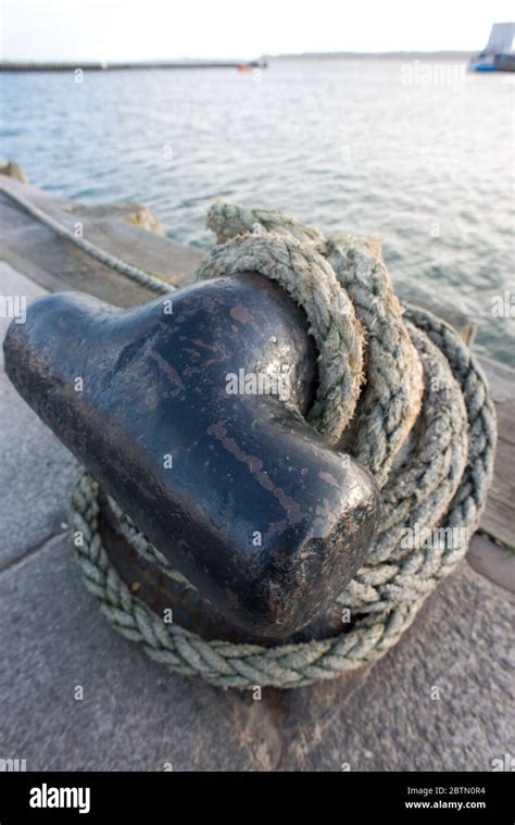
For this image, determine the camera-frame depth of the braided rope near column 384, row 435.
76.6 cm

